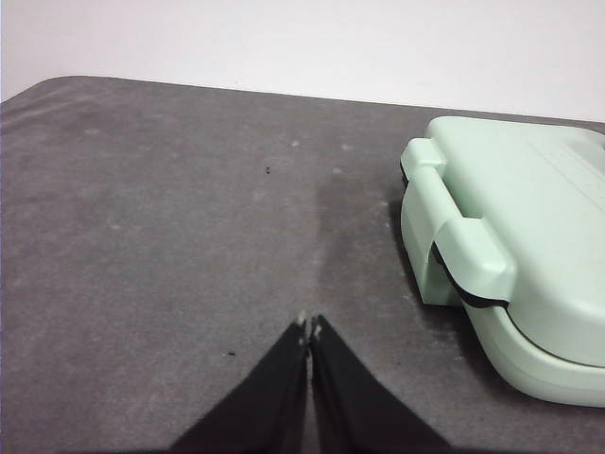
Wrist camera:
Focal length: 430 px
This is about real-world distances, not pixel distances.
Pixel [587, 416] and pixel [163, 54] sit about sixty-seven centimetres from each other.
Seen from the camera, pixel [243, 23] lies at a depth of sixty-three centimetres.
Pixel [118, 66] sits sixty-six centimetres from the camera.
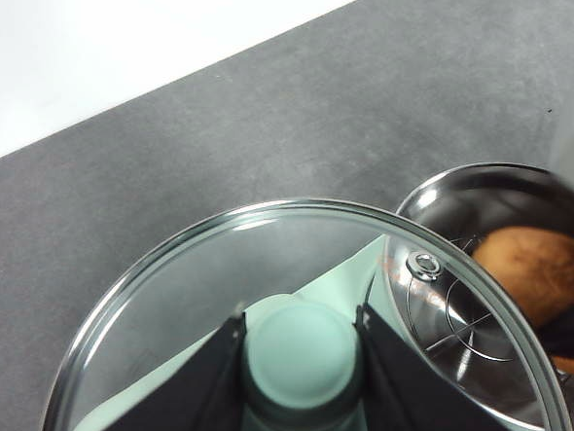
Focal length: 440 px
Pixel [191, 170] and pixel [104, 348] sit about thirty-two centimetres from each other.
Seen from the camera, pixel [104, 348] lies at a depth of fifteen centimetres.
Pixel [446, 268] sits sixteen centimetres from the camera.
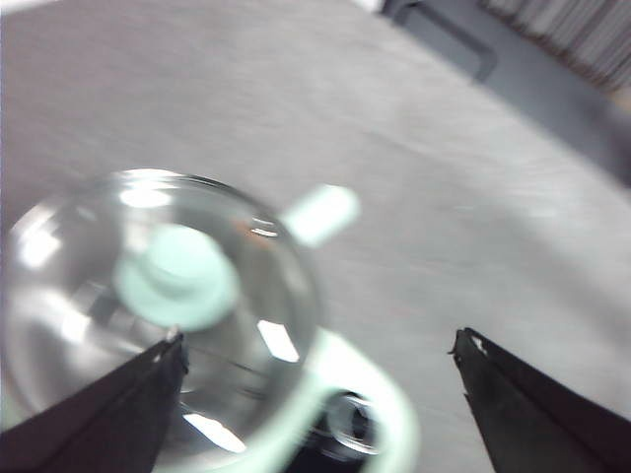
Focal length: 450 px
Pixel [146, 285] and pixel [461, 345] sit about fourteen centimetres from each other.
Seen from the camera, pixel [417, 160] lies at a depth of fifty-eight centimetres.
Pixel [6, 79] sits forty-four centimetres from the camera.
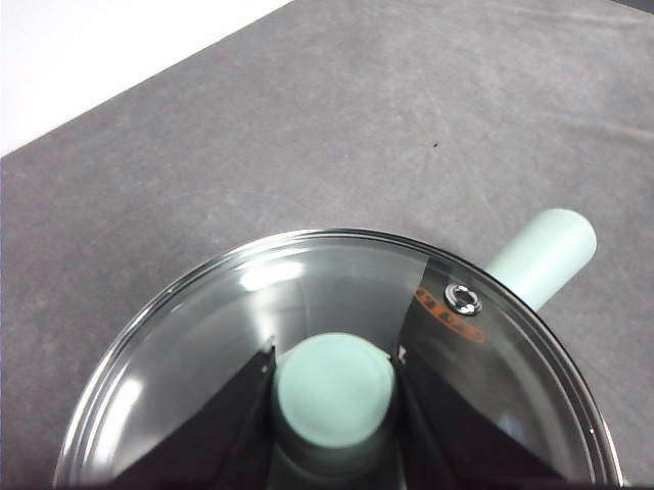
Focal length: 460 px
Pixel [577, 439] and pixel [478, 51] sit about forty-eight centimetres from each other.
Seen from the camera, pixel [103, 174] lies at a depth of forty centimetres.
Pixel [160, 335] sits sixteen centimetres from the camera.
